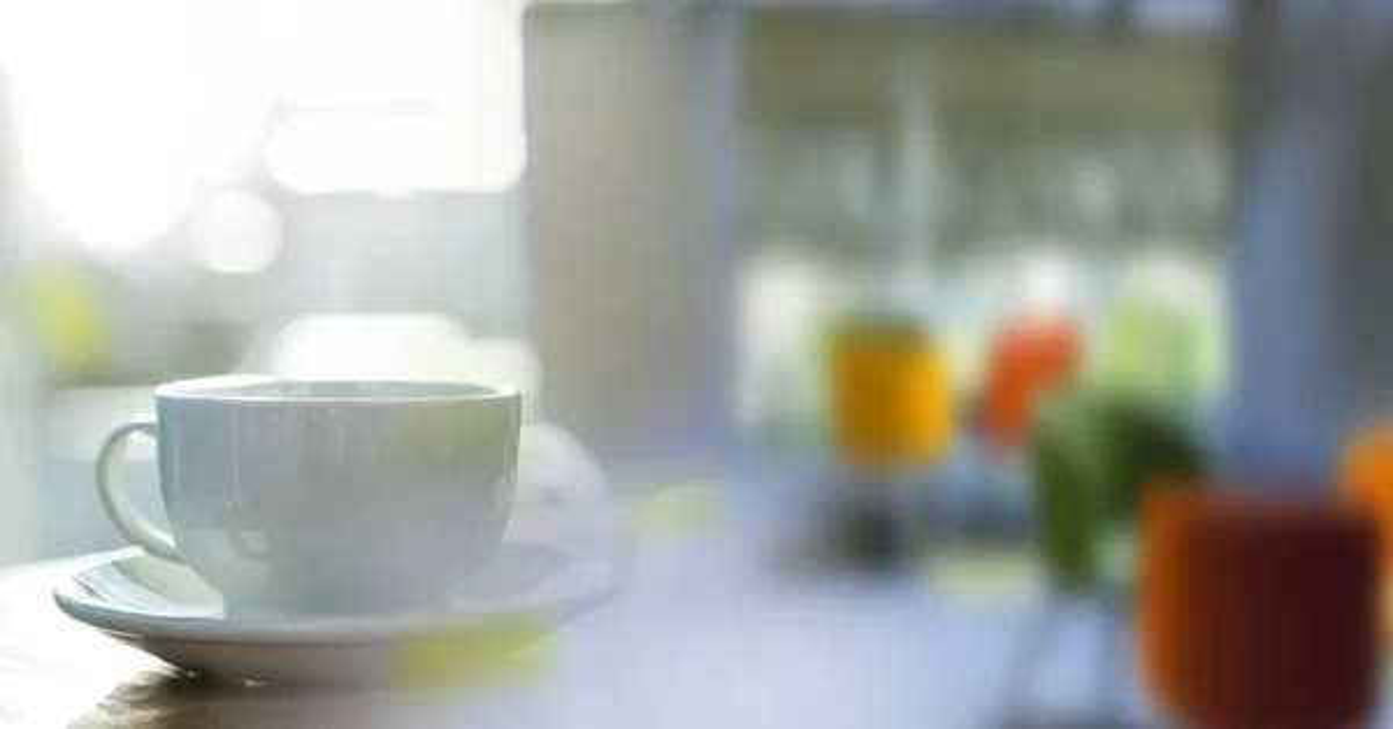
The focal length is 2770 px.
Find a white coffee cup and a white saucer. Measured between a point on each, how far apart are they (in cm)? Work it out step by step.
White coffee cup: pixel (326, 488), depth ≈ 77.5 cm
White saucer: pixel (337, 641), depth ≈ 76.4 cm
Gap in the image plane ≈ 4.2 cm
Depth gap = 77.5 − 76.4 = 1.1 cm
Straight-line distance = √(gap in the image plane² + depth gap²) = √(4.2² + 1.1²) = 4.3 cm
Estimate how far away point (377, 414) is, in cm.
77.4
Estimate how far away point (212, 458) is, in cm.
77.7
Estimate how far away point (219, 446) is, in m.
0.78
